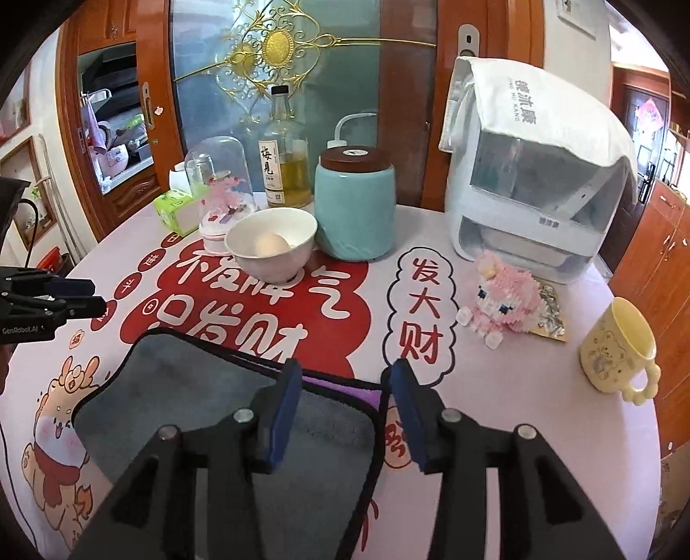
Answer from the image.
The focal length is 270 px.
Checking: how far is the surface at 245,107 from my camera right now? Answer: around 448 millimeters
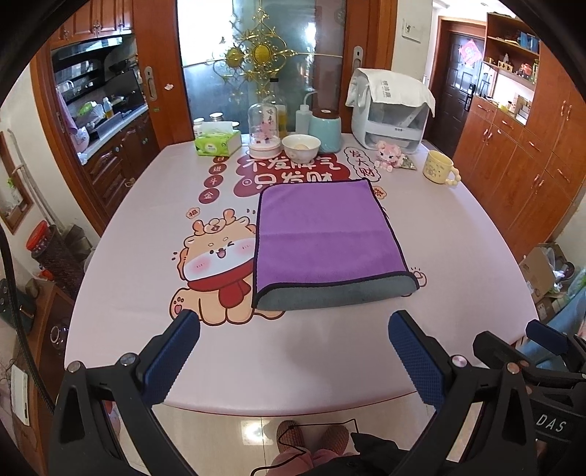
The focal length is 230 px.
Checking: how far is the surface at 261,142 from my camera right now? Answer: around 634 millimeters
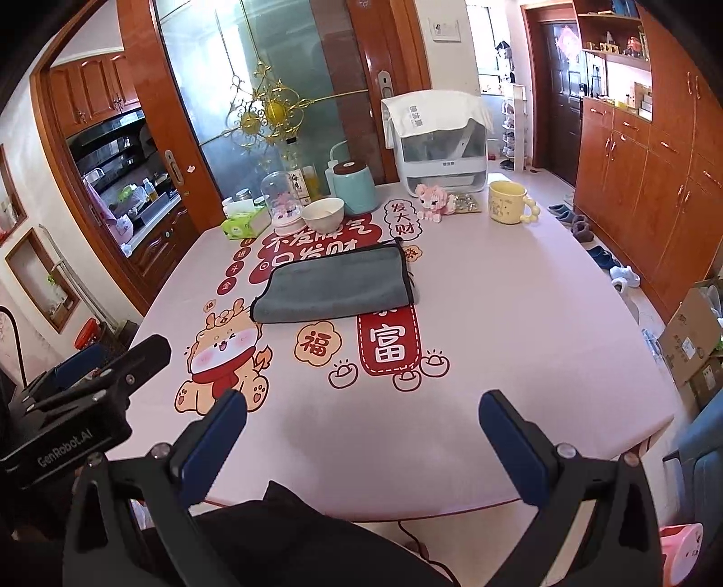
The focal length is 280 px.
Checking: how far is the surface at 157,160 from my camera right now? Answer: around 1631 millimeters
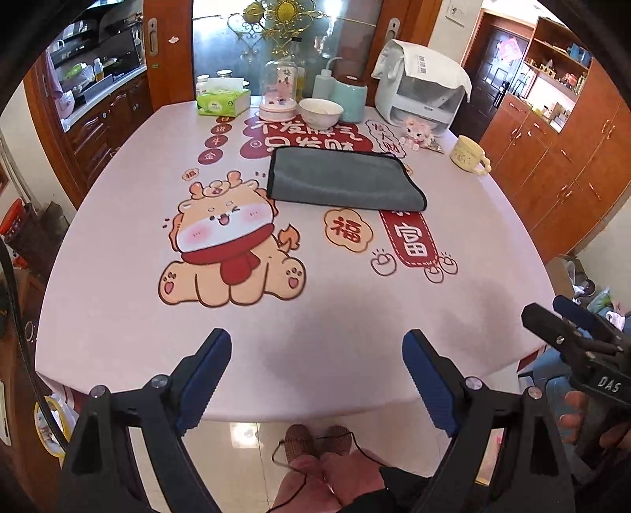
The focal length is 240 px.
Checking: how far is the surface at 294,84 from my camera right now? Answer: around 503 millimeters
